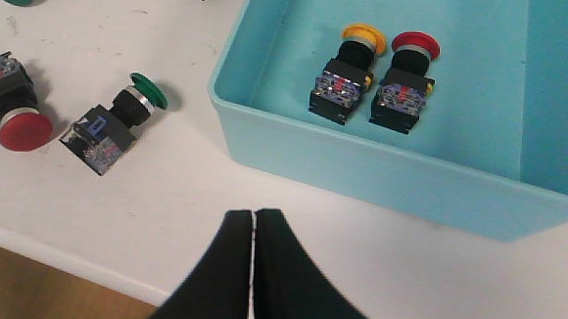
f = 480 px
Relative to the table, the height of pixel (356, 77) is 1.3 inches.
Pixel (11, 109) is 1.2 inches above the table.
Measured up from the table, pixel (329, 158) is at 2.6 inches.
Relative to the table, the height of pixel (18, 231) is 0.0 inches.
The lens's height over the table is 13.6 inches.
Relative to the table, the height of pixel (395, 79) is 1.3 inches.
